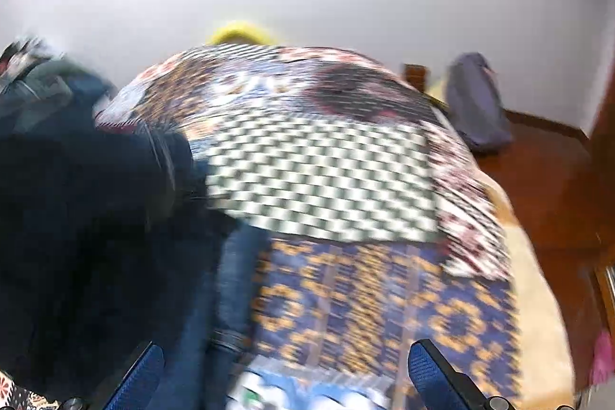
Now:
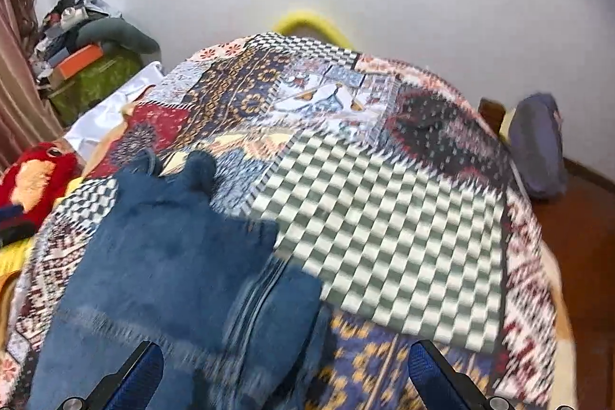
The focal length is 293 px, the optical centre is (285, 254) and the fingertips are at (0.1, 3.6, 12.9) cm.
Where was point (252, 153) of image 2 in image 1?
[190, 137]
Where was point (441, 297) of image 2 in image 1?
[373, 208]
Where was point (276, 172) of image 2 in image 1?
[213, 145]
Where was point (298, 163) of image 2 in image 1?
[230, 135]
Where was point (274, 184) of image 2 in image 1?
[211, 153]
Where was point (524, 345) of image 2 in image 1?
[465, 230]
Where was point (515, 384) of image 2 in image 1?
[466, 263]
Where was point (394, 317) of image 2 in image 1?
[331, 230]
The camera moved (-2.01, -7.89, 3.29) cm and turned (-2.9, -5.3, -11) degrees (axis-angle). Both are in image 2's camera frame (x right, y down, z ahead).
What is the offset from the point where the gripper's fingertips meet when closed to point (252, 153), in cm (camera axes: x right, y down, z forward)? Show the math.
In image 1: (190, 137)
Lens distortion: too large to triangulate
Depth ≈ 32.6 cm
Right of the camera ≈ -3.9 cm
Down from the camera ≈ -11.8 cm
Offset = (right, down, depth) − fingertips = (-3.9, -11.8, 32.6) − (0.1, 3.6, 12.9) = (-4.0, -15.4, 19.7) cm
Is that point where the fingertips would close? no
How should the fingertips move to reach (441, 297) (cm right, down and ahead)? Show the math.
In image 1: (373, 208)
Lens distortion: too large to triangulate
Depth ≈ 23.4 cm
Right of the camera ≈ 14.0 cm
Down from the camera ≈ 3.8 cm
Offset = (right, down, depth) − fingertips = (14.0, 3.8, 23.4) − (0.1, 3.6, 12.9) = (13.9, 0.2, 10.5) cm
Is that point where the fingertips would close? no
